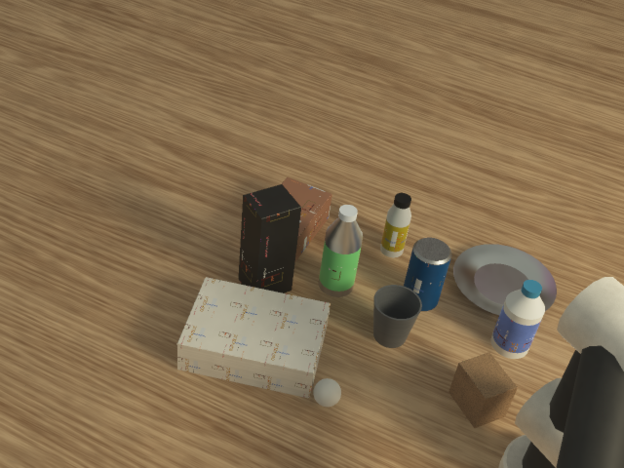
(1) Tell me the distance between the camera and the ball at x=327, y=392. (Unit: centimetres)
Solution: 123 cm
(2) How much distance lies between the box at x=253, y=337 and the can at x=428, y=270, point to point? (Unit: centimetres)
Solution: 31 cm
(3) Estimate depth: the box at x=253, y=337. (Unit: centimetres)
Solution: 126 cm
